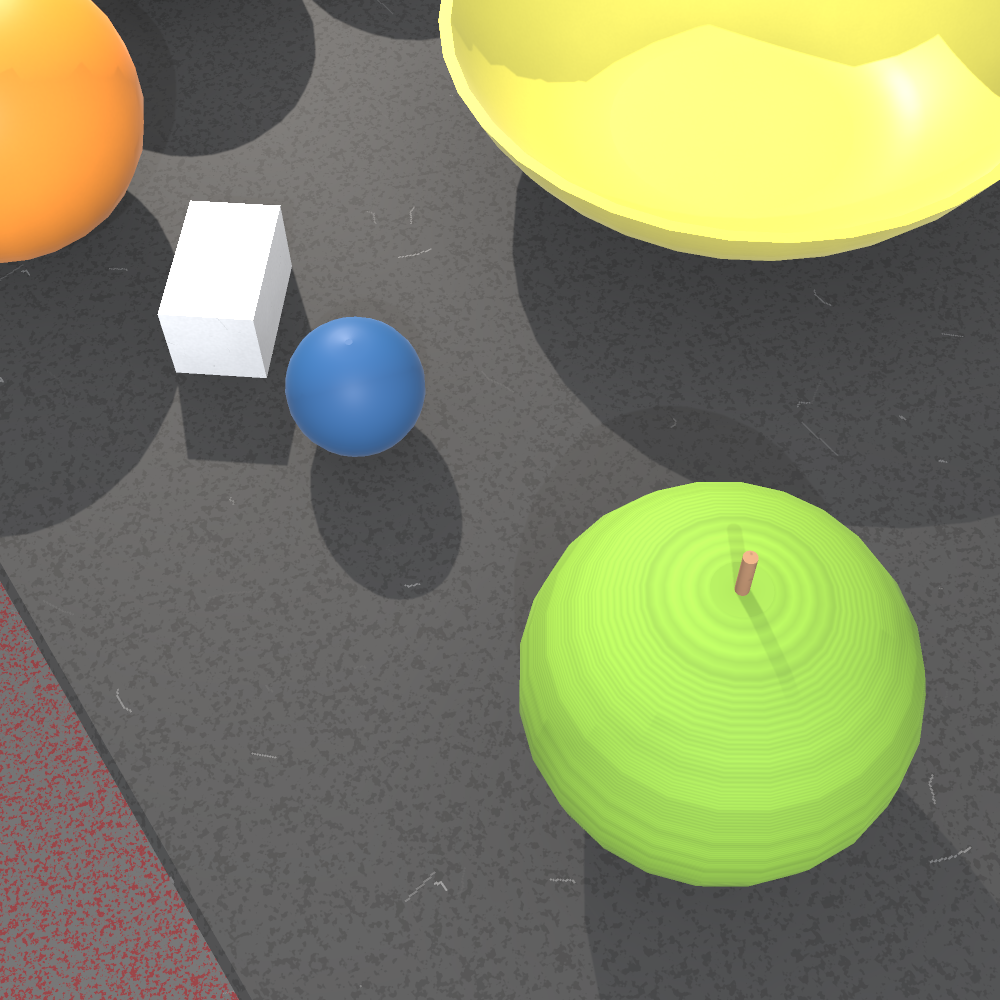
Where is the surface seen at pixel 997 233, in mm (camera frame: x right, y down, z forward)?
(129, -69, 366)

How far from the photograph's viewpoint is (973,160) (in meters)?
0.349

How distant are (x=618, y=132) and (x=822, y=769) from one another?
212mm

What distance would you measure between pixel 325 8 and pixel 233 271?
126 mm

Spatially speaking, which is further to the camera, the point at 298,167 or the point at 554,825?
the point at 298,167

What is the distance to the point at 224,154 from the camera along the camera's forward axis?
0.385 meters

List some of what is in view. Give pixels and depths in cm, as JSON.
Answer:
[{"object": "bowl", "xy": [739, 113], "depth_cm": 38.6}]

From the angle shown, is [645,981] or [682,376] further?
[682,376]

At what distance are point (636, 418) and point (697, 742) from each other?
0.406 ft

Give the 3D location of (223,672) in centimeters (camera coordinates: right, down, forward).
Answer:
(-5.9, 3.7, 29.9)

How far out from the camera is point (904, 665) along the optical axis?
0.778 ft

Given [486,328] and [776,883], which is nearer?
[776,883]

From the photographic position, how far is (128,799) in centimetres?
28.5

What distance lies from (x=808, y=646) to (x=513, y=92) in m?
0.200

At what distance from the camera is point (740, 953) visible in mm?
266

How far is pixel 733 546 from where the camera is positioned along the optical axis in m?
0.237

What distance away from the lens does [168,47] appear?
16.12 inches

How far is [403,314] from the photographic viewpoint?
353 millimetres
